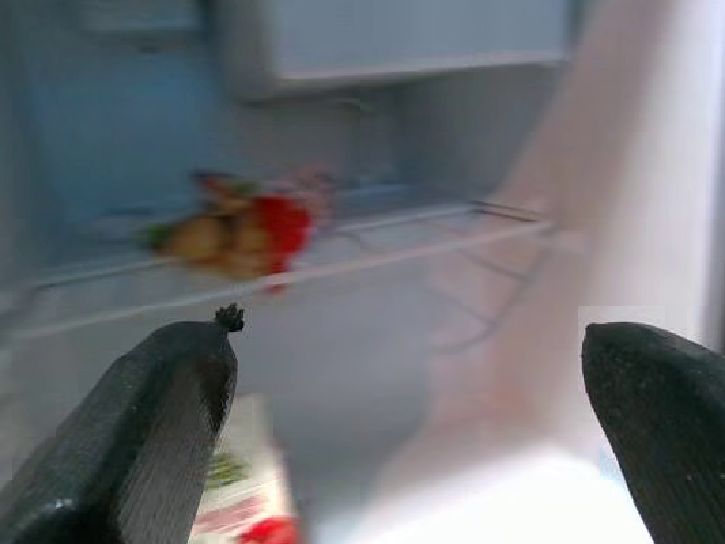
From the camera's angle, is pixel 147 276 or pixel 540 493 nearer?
pixel 147 276

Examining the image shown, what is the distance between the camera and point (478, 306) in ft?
1.498

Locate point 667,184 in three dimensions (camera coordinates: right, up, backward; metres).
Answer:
(0.156, 0.045, -0.284)

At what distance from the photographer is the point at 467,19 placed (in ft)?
1.004

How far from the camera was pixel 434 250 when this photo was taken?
0.389 m

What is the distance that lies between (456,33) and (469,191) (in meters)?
0.154

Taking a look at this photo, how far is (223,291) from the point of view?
31.5 centimetres

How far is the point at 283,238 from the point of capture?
1.098 feet

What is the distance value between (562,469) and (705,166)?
22.8cm

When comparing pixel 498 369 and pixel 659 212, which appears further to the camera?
pixel 498 369

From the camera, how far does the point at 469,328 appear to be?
0.467m

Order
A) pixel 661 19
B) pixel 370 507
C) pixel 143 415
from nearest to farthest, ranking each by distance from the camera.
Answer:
pixel 143 415 → pixel 661 19 → pixel 370 507

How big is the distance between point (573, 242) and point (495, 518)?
19.2 centimetres

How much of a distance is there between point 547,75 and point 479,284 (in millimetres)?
171

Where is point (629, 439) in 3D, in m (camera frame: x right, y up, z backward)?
(0.041, -0.026, -0.085)

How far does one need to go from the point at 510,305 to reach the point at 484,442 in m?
0.119

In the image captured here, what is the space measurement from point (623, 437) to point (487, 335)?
14.82 inches

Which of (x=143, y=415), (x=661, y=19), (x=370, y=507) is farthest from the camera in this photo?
(x=370, y=507)

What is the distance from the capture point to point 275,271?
1.079 ft

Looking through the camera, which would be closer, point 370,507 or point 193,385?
point 193,385

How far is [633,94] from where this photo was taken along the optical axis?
293mm

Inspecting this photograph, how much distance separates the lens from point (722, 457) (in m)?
0.065

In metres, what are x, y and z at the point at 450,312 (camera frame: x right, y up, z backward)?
(0.073, -0.034, -0.461)
